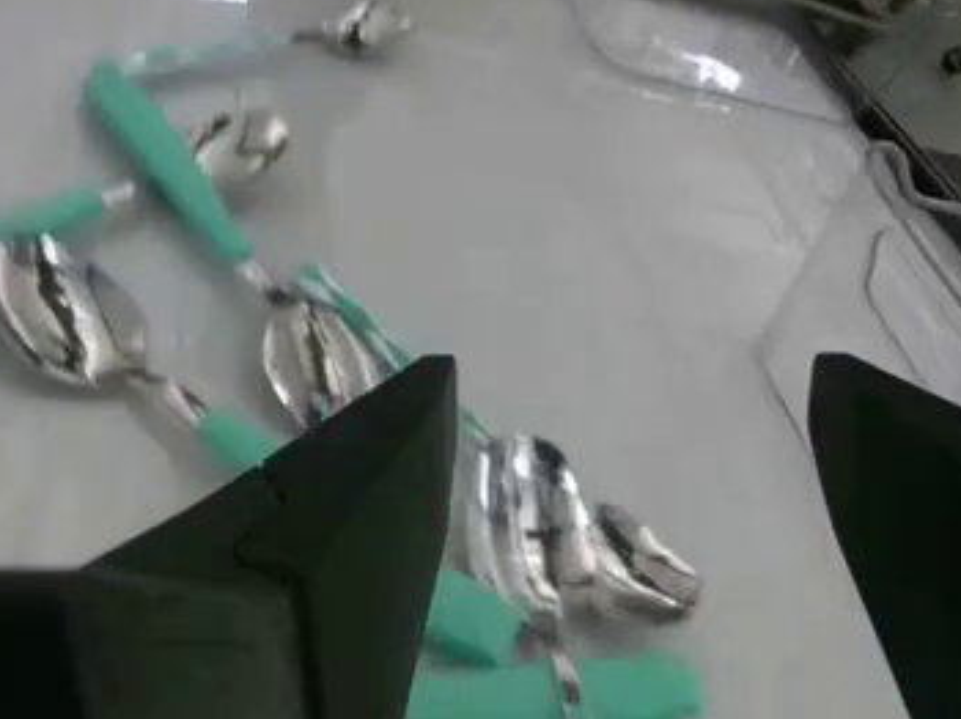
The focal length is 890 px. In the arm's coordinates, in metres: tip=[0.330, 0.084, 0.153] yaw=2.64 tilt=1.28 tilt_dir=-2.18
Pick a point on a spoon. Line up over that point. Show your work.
Spoon: at (61, 311)
Spot straight below the gripper: below the image
Offset right in the image ≈ -0.110 m
Offset up in the image ≈ 0.114 m
Image right, in the arm's axes = (cos(yaw), sin(yaw)) = (cos(2.64), sin(2.64)) = (-0.877, 0.481)
Image up, in the arm's axes = (-sin(yaw), cos(yaw)) = (-0.481, -0.877)
Move = offset right × image right + offset up × image up = -0.110 × (-0.877, 0.481) + 0.114 × (-0.481, -0.877) = (0.042, -0.153) m
Target = tip + move = (0.330, 0.084) + (0.042, -0.153) = (0.372, -0.069) m
Length of the move = √(0.042² + (-0.153)²) = 0.159 m
Lined up before moving (within 0.02 m)? 0.159 ≥ 0.02, so no
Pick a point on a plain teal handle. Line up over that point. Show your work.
Plain teal handle: at (152, 144)
Spot straight below the gripper: below the image
Offset right in the image ≈ -0.116 m
Offset up in the image ≈ 0.202 m
Image right, in the arm's axes = (cos(yaw), sin(yaw)) = (cos(2.64), sin(2.64)) = (-0.877, 0.481)
Image up, in the arm's axes = (-sin(yaw), cos(yaw)) = (-0.481, -0.877)
Move = offset right × image right + offset up × image up = -0.116 × (-0.877, 0.481) + 0.202 × (-0.481, -0.877) = (0.005, -0.233) m
Target = tip + move = (0.330, 0.084) + (0.005, -0.233) = (0.335, -0.149) m
Length of the move = √(0.005² + (-0.233)²) = 0.233 m
Lined up before moving (within 0.02 m)? 0.233 ≥ 0.02, so no
